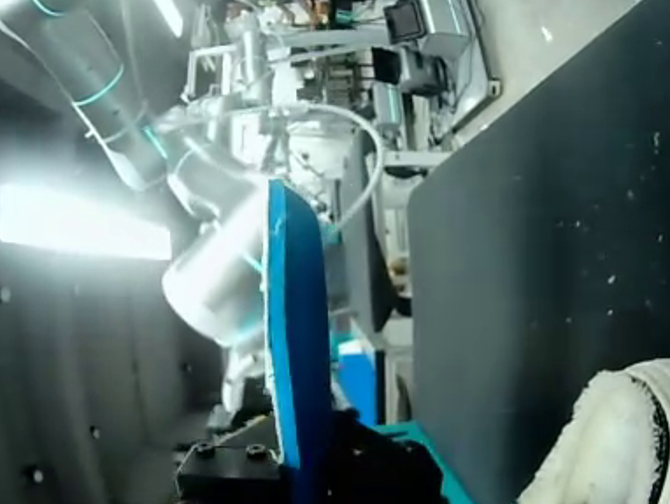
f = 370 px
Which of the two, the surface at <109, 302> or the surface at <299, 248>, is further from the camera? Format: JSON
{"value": "surface at <109, 302>"}
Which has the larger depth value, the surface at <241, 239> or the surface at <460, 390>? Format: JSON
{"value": "surface at <460, 390>"}
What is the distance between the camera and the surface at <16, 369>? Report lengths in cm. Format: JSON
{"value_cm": 181.7}
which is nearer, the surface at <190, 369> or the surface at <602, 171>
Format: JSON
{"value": "surface at <602, 171>"}
